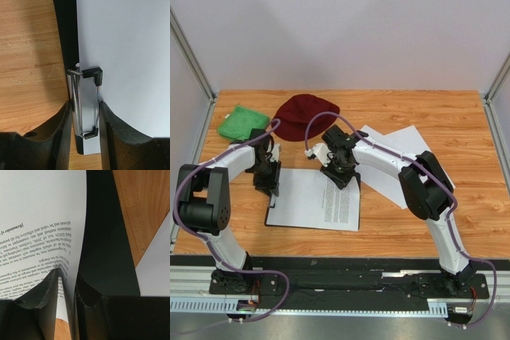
**Is the tool tip left of the folder located at (106,241)?
1) Yes
2) No**
1

**Is the gap between the fingertips and the printed sheet located at (3,216) smaller than 0.03 metres?
1) Yes
2) No**
2

**Can you tell how far the folder located at (106,241) is from the camera?
1) 0.046 metres
2) 0.091 metres
3) 0.065 metres
4) 0.128 metres**
4

